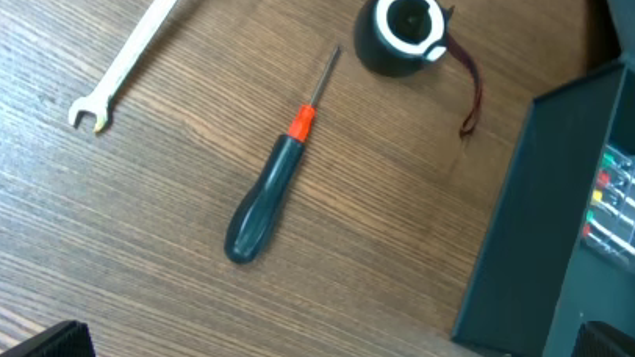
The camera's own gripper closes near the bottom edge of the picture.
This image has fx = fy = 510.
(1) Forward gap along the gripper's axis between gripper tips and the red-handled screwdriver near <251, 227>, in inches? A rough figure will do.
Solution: Something like 6in.
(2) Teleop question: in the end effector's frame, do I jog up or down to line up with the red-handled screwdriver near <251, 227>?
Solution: The gripper should go down.
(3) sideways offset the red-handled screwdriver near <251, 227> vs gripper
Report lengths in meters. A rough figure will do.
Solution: About 0.05m to the left, I think.
